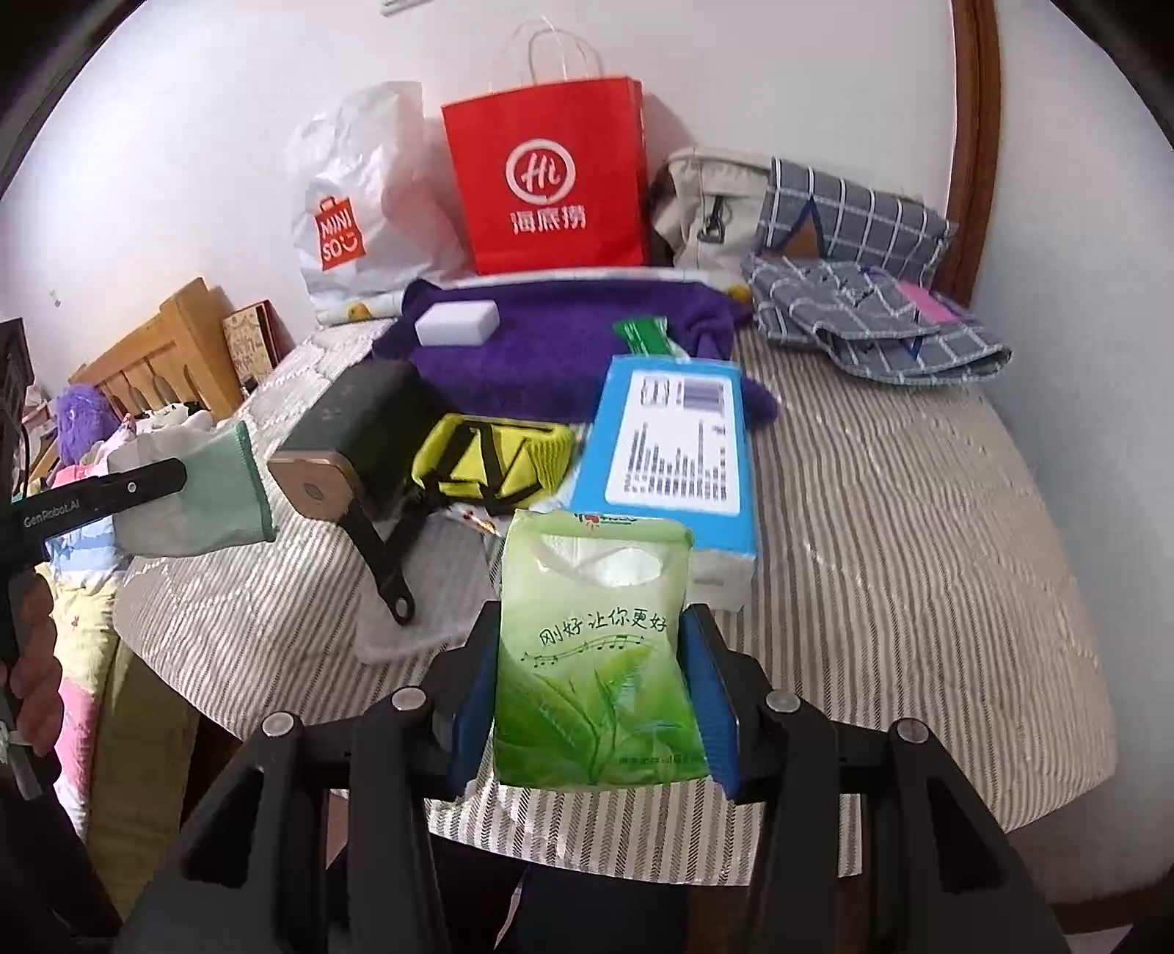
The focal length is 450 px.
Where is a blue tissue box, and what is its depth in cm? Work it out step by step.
Location: (666, 445)
Edges: (579, 474), (752, 488)
Size in the image = √((752 - 579)² + (488 - 474)²) = 174 px
Real size ≈ 8.7 cm
Distance from the camera = focal length · real size / size in the image = 450 · 8.7 / 174 = 22.5 cm
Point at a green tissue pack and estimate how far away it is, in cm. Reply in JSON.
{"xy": [593, 707], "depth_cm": 9.7}
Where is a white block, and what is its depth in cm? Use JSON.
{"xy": [450, 323], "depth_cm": 42.9}
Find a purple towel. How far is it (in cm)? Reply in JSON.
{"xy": [552, 349], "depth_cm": 42.1}
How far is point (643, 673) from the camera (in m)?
0.100
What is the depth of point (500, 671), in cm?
10.0
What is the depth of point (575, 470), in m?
0.300
